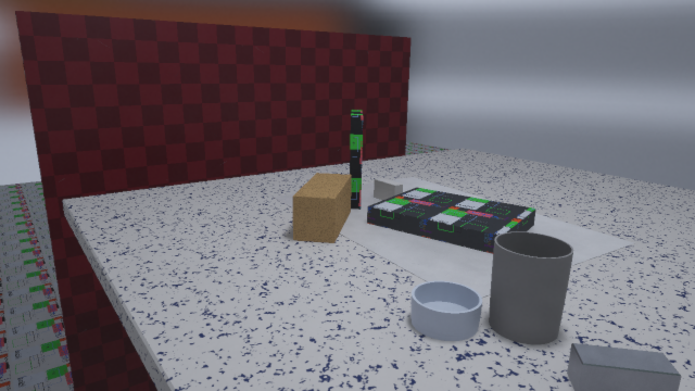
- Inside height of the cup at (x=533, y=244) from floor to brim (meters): 0.069
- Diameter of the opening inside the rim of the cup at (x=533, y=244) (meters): 0.058
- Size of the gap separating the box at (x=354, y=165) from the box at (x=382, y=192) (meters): 0.023
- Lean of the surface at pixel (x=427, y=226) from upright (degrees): 1
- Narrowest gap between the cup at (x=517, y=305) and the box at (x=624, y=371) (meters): 0.037
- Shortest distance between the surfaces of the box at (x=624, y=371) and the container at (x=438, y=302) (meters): 0.074
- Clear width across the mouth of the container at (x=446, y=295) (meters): 0.055
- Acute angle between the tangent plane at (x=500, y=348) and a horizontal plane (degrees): 0
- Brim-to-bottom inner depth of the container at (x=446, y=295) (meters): 0.020
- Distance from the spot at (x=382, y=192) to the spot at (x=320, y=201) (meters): 0.225
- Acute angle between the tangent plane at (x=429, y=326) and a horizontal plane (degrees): 87
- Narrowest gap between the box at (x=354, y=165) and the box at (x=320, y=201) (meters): 0.016
